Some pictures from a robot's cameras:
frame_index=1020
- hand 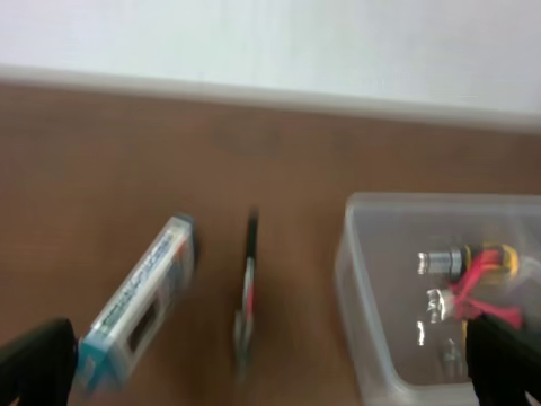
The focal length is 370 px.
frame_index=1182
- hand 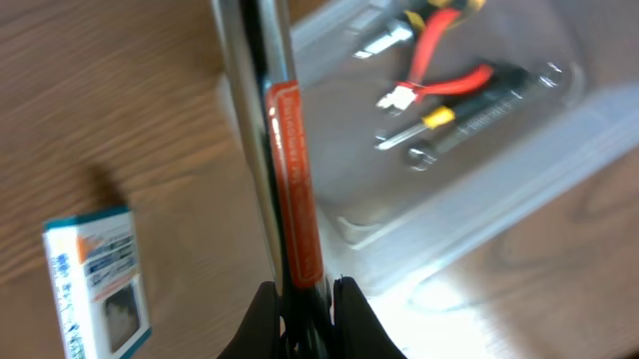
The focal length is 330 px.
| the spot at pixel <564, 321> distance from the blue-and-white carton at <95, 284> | 43.4 centimetres |
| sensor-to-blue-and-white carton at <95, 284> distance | 24.8 centimetres |
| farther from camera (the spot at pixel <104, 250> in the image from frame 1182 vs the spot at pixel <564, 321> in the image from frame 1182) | the spot at pixel <564, 321> in the image from frame 1182 |
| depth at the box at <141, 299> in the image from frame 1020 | 29.5 centimetres |
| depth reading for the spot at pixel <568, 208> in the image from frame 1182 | 32.0 centimetres |
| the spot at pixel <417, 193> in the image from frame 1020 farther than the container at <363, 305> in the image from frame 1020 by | 21.8 centimetres |
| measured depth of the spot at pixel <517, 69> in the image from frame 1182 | 31.1 centimetres |
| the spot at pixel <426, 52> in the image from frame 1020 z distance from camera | 56.9 centimetres |
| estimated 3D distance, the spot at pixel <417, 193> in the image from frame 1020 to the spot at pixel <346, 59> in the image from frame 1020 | 24.4 centimetres |
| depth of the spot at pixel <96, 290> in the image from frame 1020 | 37.3 centimetres |
